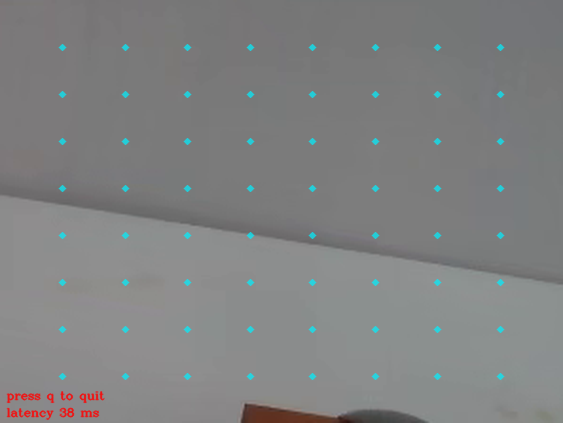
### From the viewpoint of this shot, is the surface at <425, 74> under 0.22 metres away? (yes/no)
No

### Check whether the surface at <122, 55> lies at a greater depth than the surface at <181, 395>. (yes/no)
Yes

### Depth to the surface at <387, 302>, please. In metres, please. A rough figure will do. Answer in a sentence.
Seen from the camera, the surface at <387, 302> lies at a depth of 0.45 metres.

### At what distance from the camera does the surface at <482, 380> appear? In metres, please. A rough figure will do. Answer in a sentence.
Seen from the camera, the surface at <482, 380> lies at a depth of 0.39 metres.

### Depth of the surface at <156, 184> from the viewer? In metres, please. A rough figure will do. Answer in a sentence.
The z-distance from the camera to the surface at <156, 184> is 0.49 metres.

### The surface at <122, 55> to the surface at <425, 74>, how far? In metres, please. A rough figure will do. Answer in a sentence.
The distance separating the surface at <122, 55> and the surface at <425, 74> is roughly 0.13 metres.

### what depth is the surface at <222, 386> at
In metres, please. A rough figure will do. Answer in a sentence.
The picture puts the surface at <222, 386> at a depth of 0.35 metres.

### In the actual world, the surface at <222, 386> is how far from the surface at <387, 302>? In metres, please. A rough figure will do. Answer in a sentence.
The estimated distance from the surface at <387, 302> to the surface at <222, 386> is 0.11 metres.

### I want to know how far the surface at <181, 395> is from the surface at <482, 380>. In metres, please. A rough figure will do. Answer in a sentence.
The distance of the surface at <181, 395> from the surface at <482, 380> is about 0.11 metres.

